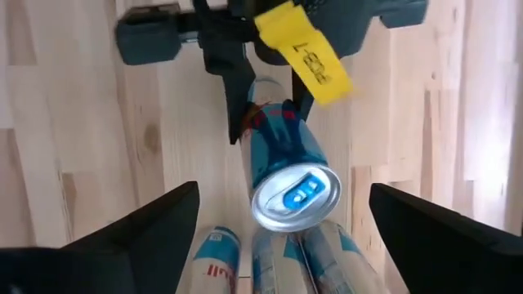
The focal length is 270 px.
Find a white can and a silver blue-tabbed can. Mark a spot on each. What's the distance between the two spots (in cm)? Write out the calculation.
White can: pixel (215, 265), depth ≈ 21.8 cm
Silver blue-tabbed can: pixel (344, 274), depth ≈ 20.3 cm
Gap in the image plane ≈ 10.2 cm
Depth gap = 21.8 - 20.3 = 1.5 cm
Total distance = sqrt(gap in the image plane^2 + depth gap^2) = sqrt(10.2^2 + 1.5^2) = 10.3 cm
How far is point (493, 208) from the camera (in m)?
0.347
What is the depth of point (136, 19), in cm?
13.5
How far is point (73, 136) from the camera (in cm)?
30.9
